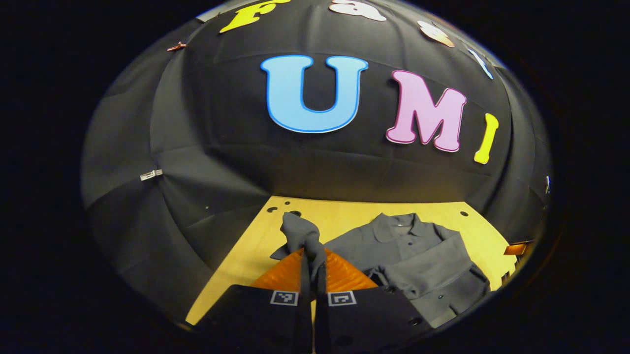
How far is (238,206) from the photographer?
25.30 inches

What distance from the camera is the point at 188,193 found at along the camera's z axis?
0.482m

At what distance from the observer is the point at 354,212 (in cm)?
61.8

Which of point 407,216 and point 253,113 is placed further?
point 407,216

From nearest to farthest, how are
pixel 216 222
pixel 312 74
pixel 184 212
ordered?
pixel 312 74 < pixel 184 212 < pixel 216 222

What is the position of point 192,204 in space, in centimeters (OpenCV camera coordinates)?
(-50.6, 11.1, 50.1)

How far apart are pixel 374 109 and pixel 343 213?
0.451m

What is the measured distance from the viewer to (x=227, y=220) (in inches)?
24.26

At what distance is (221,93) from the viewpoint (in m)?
0.386

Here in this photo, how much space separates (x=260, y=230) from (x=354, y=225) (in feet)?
1.089

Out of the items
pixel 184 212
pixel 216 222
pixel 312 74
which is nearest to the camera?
pixel 312 74

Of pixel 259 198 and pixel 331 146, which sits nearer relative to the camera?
pixel 331 146

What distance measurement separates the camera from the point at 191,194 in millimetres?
493

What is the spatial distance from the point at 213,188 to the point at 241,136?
10.91 inches

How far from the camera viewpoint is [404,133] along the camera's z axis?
0.465 meters

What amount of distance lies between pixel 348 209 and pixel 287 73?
2.010ft

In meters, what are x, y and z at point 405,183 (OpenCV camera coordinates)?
(0.383, 0.010, 0.590)

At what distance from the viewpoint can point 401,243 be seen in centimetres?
41.5

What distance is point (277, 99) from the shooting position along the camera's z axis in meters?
0.417

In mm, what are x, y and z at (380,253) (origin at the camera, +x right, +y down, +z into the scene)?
(193, 243, 392)

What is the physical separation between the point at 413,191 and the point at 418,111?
39.3 centimetres

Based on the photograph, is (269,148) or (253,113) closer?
(253,113)

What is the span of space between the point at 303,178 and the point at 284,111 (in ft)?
0.973
